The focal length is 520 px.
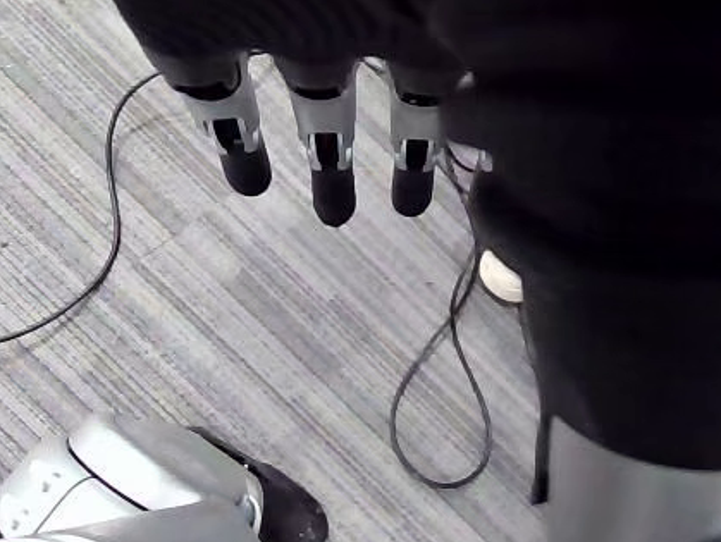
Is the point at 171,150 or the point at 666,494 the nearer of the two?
the point at 666,494

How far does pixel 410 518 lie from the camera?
1.960 ft

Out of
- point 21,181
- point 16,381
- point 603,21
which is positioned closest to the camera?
point 603,21

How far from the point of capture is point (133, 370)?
572 mm

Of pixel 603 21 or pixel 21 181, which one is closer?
pixel 603 21

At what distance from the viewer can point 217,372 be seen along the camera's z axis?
594mm

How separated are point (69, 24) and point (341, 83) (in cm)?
70.9

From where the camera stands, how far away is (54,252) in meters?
0.585

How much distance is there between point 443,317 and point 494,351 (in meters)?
0.087

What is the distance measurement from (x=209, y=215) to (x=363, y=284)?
0.211 meters

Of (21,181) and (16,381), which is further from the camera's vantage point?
(21,181)

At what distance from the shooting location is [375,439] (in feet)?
2.028

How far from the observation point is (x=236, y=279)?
636 mm

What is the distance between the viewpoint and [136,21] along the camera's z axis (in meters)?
0.082

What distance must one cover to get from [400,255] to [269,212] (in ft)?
0.602

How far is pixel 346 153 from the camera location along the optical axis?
16.7 centimetres

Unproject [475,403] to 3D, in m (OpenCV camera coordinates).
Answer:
(0.151, 0.174, 0.669)

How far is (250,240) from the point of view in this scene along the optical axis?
659mm

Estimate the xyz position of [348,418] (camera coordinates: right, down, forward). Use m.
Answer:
(-0.014, 0.176, 0.617)

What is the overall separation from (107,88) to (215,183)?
17.1cm

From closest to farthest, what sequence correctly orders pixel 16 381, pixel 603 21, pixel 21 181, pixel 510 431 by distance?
1. pixel 603 21
2. pixel 16 381
3. pixel 21 181
4. pixel 510 431

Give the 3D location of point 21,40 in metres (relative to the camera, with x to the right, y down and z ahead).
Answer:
(-0.406, -0.277, 0.655)
